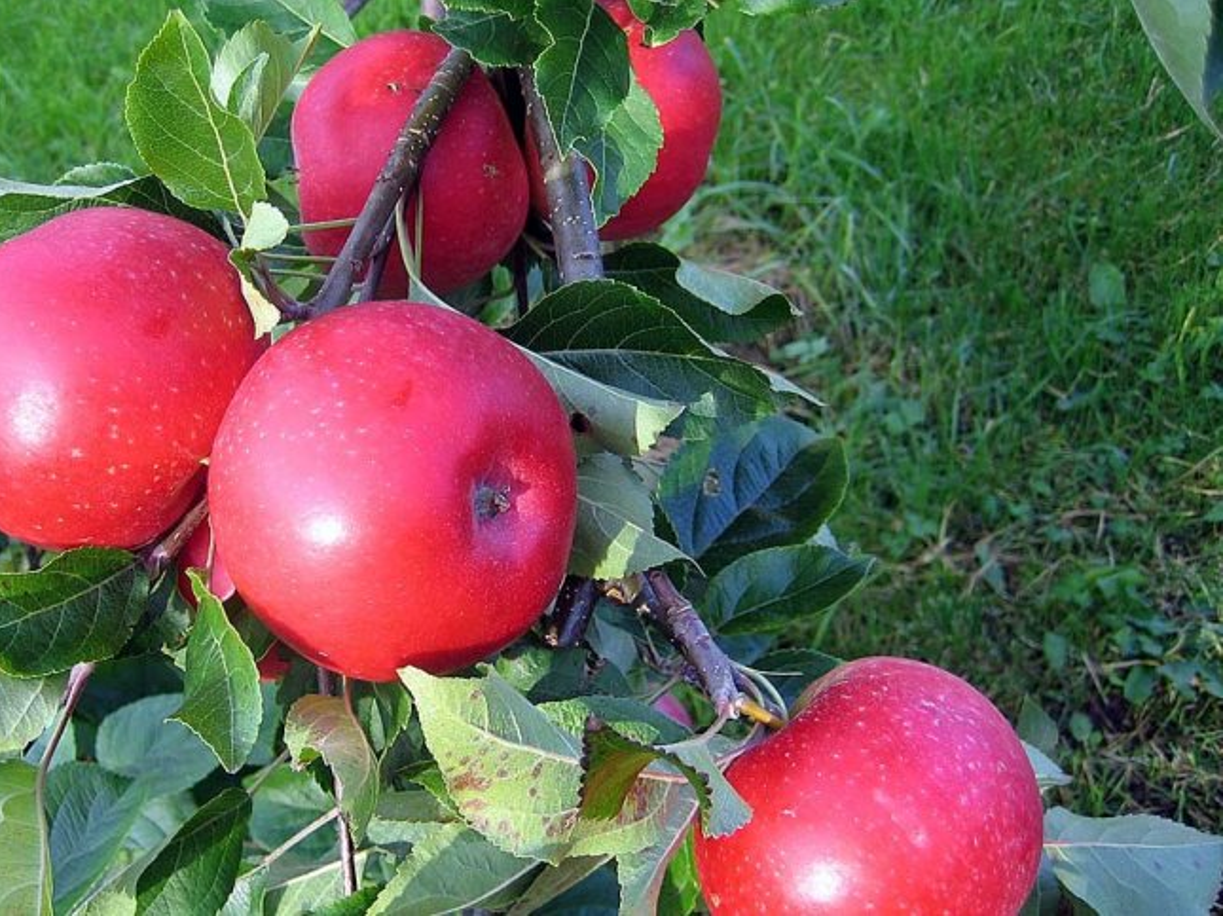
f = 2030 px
the ripe red apple at (395, 492)_width (cm):
7.6
